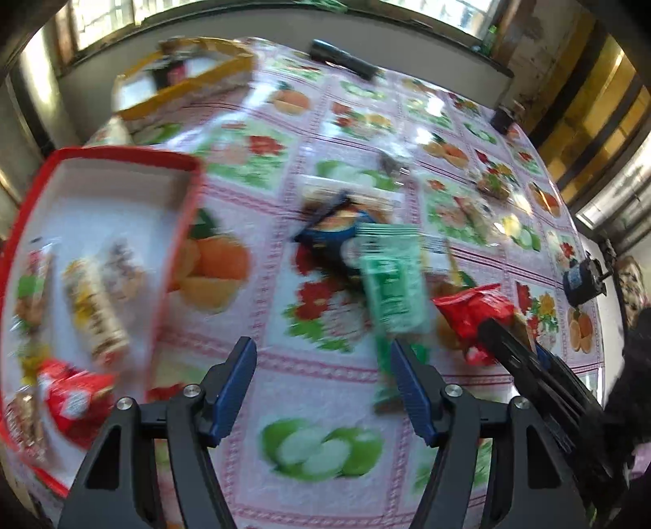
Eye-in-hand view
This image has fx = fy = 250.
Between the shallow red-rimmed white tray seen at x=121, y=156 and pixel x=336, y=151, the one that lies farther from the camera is pixel x=336, y=151.
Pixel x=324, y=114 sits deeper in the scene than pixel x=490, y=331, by 150 mm.
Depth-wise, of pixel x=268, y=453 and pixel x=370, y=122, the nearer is pixel x=268, y=453.
